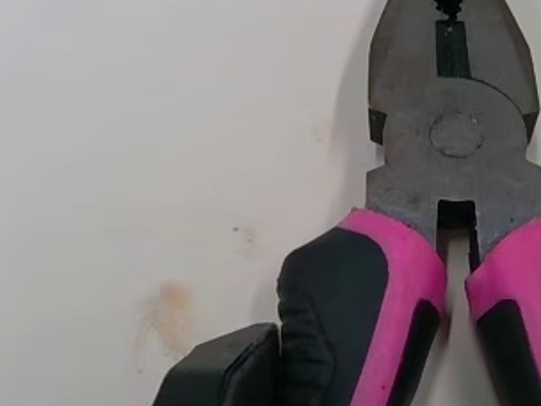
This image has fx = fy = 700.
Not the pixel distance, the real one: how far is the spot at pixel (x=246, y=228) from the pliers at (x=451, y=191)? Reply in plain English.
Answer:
Just about 3.7 centimeters.
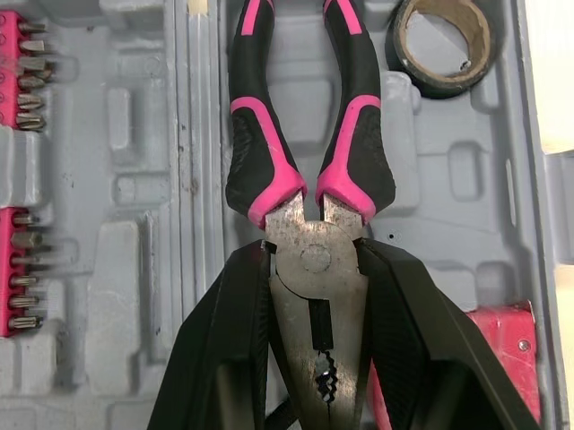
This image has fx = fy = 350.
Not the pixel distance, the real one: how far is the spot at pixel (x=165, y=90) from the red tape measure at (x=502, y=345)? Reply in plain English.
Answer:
Just about 15.7 centimeters.
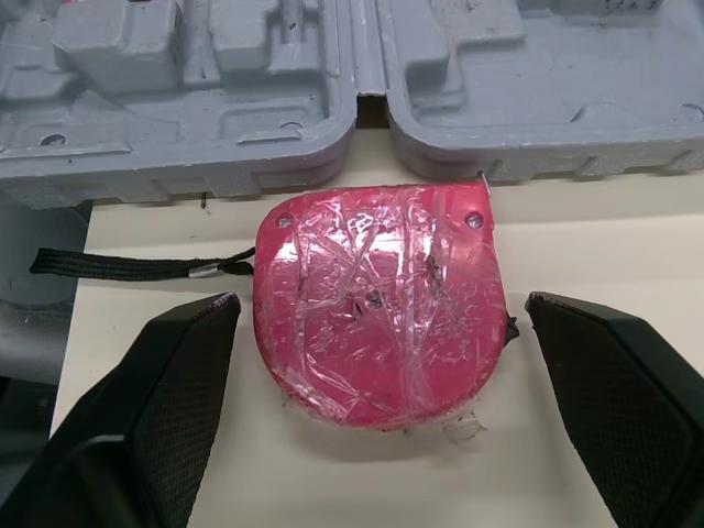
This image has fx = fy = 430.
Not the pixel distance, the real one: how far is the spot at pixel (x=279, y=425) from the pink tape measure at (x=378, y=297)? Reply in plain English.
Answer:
Just about 3.7 centimeters.
